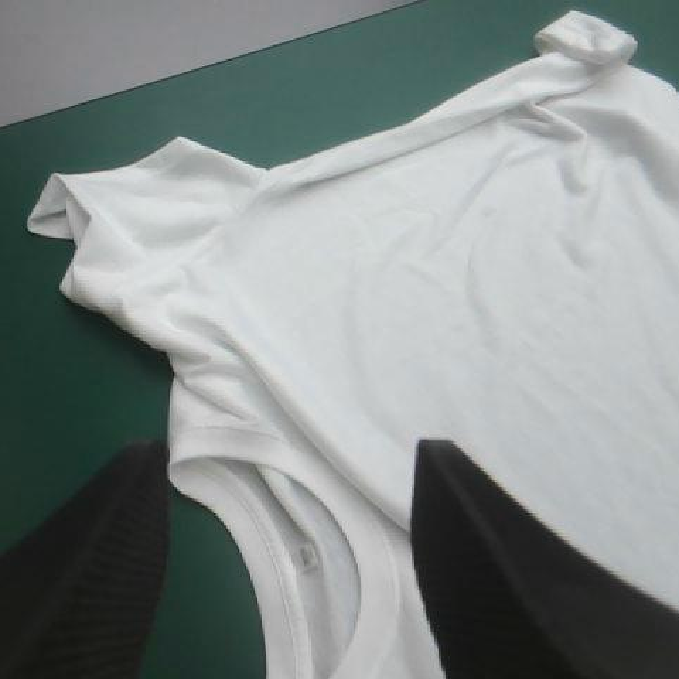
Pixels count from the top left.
Query: Sideways adjustment for the collar seen at (307, 567)?
Result: 13 millimeters right.
Query: Looking through the gripper camera, what's the vertical distance between the gripper's aim line and the collar seen at (307, 567)?
Result: 227 millimeters down.
Query: What's the forward offset of the collar seen at (307, 567) from the fingertips along the tool axis?
Result: 239 millimeters.
